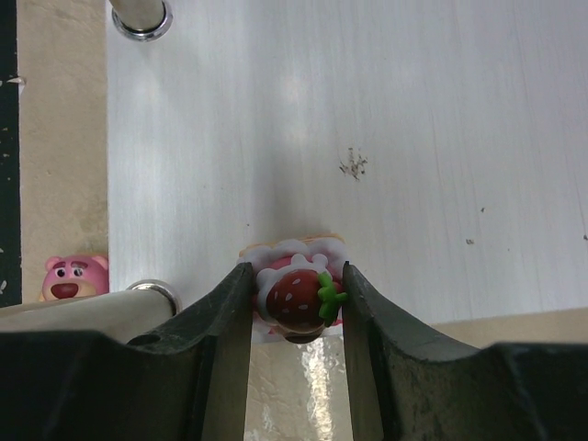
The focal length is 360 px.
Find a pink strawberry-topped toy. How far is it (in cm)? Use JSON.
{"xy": [299, 298], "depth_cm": 12.5}
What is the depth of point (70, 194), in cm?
23.9
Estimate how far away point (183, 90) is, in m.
0.193
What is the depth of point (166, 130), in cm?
18.9
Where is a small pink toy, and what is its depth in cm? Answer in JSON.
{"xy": [74, 276], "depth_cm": 20.2}
